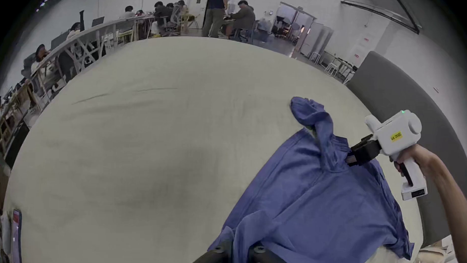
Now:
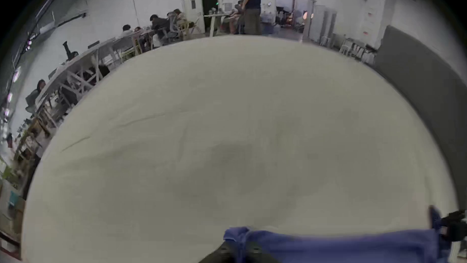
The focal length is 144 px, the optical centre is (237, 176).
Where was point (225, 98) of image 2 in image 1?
[215, 85]
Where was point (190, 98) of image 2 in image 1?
[192, 80]
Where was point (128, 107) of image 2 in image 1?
[143, 78]
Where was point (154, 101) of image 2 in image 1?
[165, 78]
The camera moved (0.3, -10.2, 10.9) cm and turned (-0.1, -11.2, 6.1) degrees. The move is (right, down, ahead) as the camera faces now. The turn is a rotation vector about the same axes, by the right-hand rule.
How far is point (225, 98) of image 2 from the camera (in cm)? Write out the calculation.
Match in image 1: (215, 85)
Lens distortion: too large to triangulate
Estimated depth ≈ 22.2 cm
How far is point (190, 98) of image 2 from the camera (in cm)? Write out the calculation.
Match in image 1: (192, 80)
Lens distortion: too large to triangulate
Estimated depth ≈ 22.5 cm
